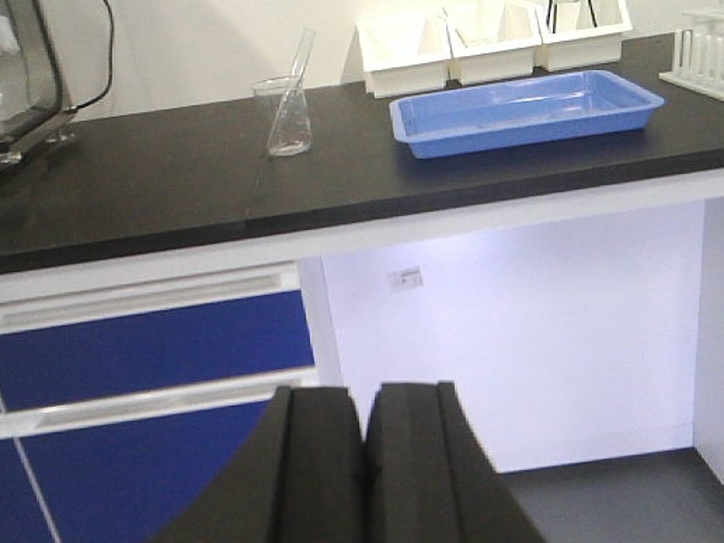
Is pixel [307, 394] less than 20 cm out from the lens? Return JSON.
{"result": true}
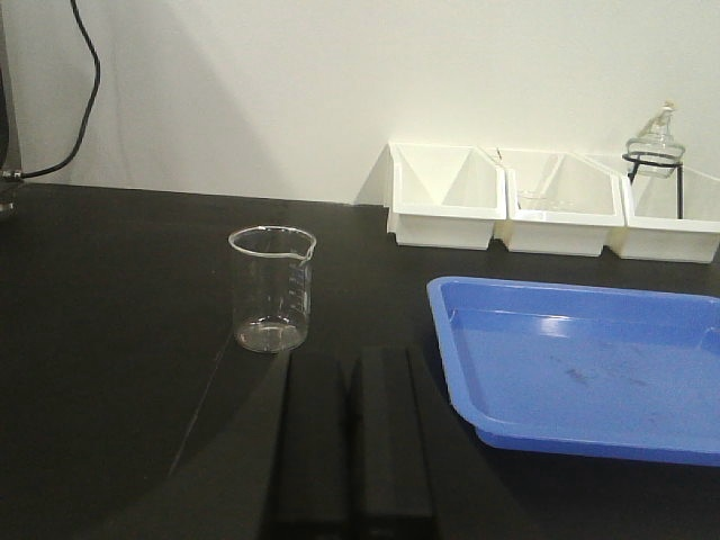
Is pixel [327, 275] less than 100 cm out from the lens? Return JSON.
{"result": true}
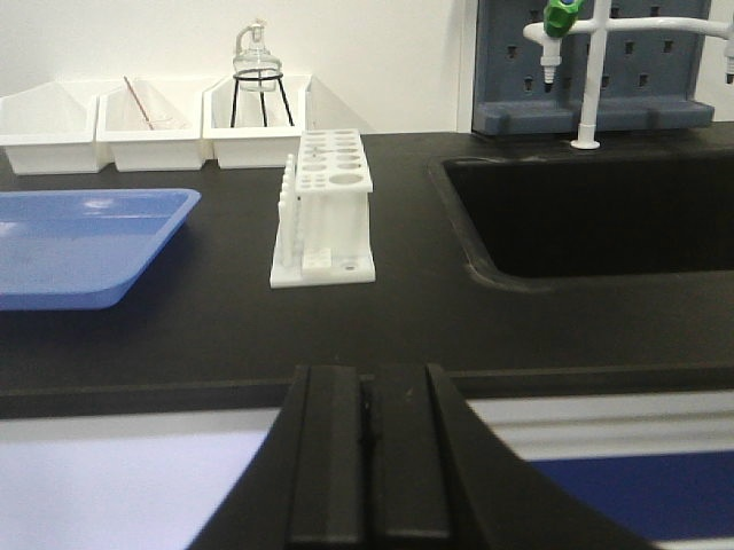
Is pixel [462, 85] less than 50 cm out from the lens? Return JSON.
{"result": false}
